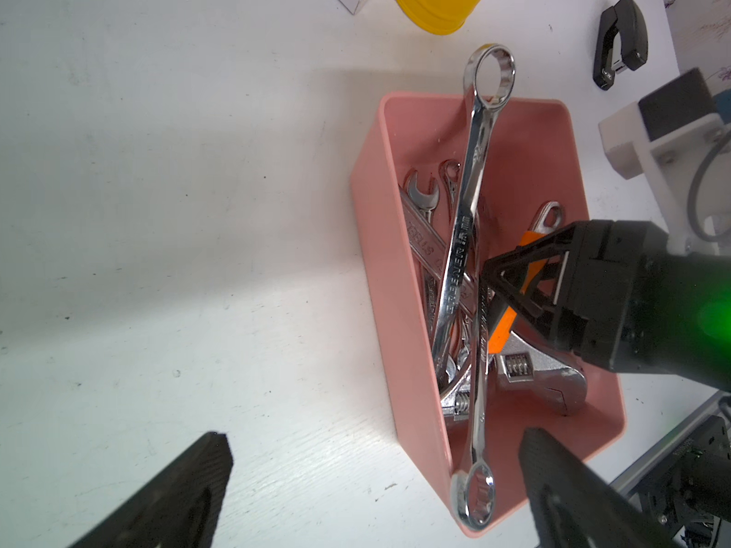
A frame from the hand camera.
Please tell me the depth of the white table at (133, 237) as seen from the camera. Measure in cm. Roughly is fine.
approx. 19 cm
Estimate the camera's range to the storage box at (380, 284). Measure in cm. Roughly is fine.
approx. 22 cm
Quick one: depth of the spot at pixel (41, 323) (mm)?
approx. 174 mm
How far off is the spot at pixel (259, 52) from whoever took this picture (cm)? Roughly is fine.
approx. 23 cm
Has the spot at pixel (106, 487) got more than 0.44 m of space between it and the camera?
no
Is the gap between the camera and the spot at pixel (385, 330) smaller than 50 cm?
yes
